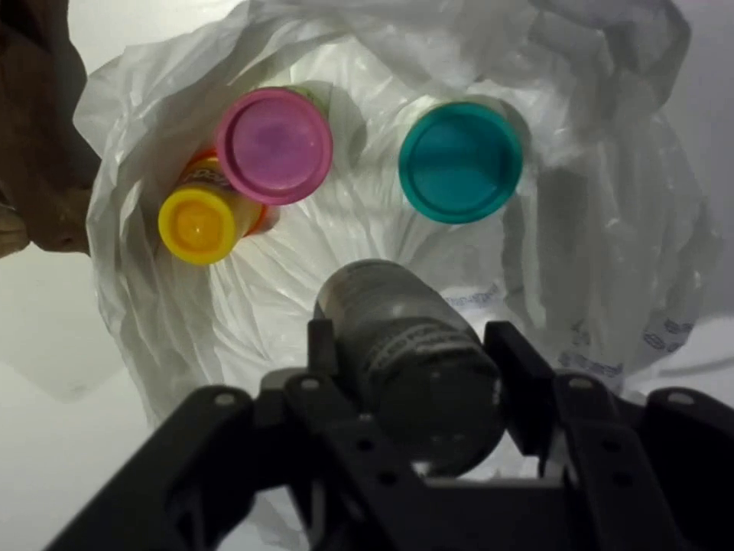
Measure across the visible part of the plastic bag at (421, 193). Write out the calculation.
Real size ≈ 28.2 cm
Edge pixels: (88, 220), (689, 172)
Size in the image = √((689 - 88)² + (220 - 172)²) = 603 px
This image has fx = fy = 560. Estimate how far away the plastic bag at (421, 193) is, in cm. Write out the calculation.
Distance = focal length · real size / size in the image = 560 · 28.2 / 603 = 26.2 cm
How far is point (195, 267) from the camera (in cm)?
32.8
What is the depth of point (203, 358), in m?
0.344
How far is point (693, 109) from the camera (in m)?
0.268
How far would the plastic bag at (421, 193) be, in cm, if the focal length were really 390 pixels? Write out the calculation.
Distance = focal length · real size / size in the image = 390 · 28.2 / 603 = 18.2 cm
